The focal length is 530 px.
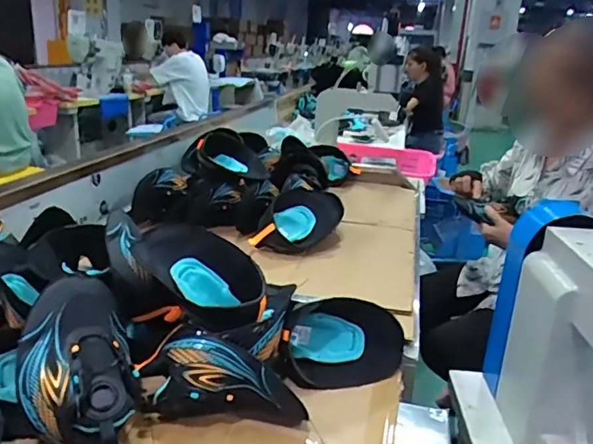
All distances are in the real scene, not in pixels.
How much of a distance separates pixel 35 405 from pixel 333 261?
0.668 m

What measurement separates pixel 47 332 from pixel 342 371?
385mm

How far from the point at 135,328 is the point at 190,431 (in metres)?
0.191

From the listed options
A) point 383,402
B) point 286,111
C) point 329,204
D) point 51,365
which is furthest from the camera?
point 286,111

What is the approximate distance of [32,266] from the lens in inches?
26.39

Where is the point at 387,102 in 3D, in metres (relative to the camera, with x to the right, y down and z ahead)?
(0.329, -0.432, 1.897)

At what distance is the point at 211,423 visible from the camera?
615 millimetres

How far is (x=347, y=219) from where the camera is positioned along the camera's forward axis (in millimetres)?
1313

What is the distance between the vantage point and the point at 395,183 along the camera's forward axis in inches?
66.36

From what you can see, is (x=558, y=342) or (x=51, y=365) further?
(x=558, y=342)

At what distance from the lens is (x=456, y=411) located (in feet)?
2.932

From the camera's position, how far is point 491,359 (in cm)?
100.5

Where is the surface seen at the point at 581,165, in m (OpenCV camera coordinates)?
(0.716, -0.143, 1.320)

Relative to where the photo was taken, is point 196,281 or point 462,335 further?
point 462,335

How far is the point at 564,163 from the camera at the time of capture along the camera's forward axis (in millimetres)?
1358

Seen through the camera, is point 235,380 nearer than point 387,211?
Yes

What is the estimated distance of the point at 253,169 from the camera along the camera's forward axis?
1.227 m

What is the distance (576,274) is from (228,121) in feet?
6.451

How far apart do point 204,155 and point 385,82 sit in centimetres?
85.5

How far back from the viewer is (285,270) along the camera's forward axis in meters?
1.104

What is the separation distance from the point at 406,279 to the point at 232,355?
564mm

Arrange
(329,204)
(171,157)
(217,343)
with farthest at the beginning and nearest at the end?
(171,157) → (329,204) → (217,343)

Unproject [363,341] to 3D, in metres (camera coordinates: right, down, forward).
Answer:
(0.096, 0.171, 0.748)
